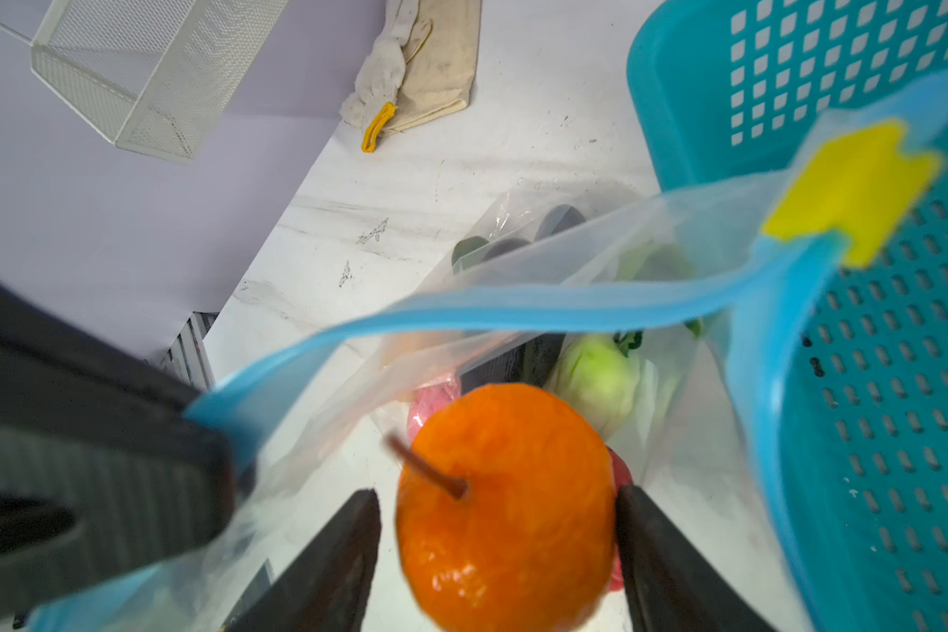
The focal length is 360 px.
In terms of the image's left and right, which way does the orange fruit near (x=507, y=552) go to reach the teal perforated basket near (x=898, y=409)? right
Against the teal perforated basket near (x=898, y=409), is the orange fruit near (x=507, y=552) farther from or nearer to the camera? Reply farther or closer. closer
